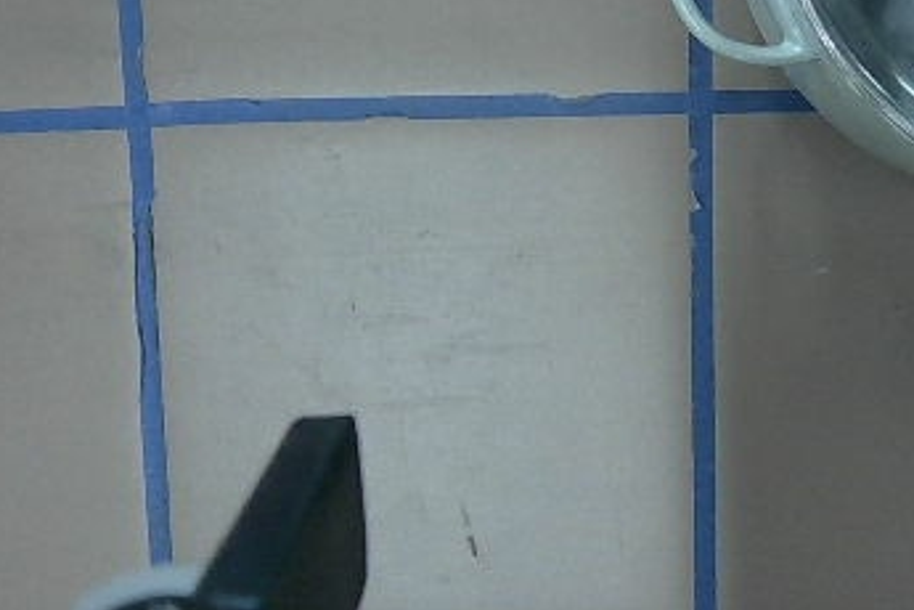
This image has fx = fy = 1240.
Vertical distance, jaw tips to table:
37.1 centimeters.
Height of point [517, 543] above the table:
0.0 centimeters.
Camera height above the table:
52.6 centimeters.
